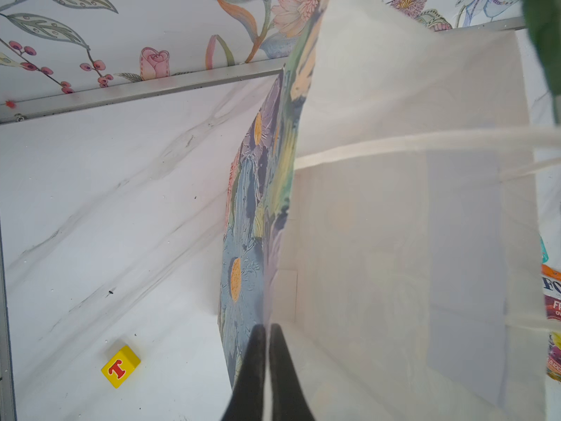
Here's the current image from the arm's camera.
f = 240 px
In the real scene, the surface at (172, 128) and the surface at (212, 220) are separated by 6 inches, point to point.
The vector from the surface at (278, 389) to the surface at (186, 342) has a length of 12 inches.
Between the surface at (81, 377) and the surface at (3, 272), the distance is 7 inches.
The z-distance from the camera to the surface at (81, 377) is 11 inches.
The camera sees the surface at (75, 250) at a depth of 12 inches.
